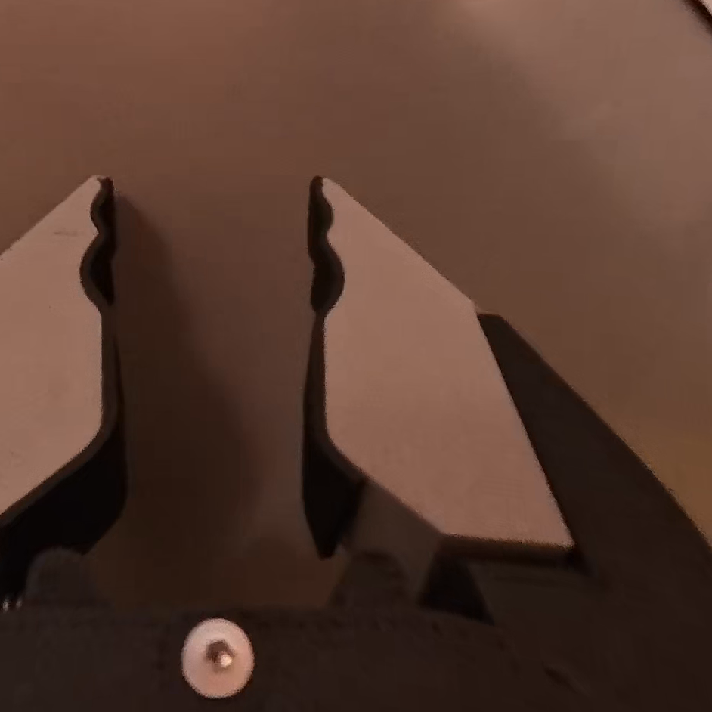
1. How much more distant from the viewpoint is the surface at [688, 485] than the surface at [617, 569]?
6.6 in
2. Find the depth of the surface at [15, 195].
5.1 in
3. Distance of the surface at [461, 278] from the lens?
8.0 in
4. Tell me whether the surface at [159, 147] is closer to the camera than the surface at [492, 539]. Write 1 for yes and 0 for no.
0
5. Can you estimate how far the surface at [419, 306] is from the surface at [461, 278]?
4.3 in
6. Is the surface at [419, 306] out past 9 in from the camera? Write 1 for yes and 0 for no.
0
